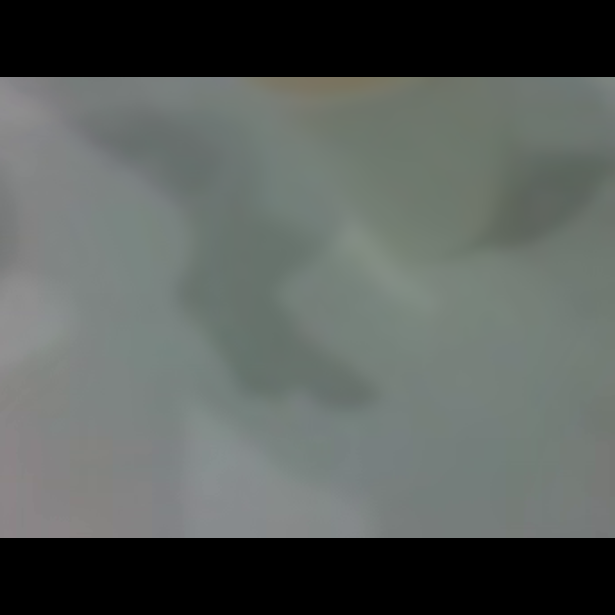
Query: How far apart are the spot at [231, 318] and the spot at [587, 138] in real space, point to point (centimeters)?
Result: 13 centimeters
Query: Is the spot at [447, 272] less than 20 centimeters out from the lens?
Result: no
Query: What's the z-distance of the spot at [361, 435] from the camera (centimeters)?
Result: 31 centimeters
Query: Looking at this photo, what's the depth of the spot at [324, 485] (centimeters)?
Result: 30 centimeters
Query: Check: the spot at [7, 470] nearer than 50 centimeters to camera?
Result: yes
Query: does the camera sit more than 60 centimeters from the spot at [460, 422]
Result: no
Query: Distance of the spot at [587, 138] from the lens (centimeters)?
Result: 33 centimeters
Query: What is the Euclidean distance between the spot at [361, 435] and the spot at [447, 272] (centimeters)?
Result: 6 centimeters
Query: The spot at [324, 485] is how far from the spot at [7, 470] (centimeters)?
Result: 10 centimeters
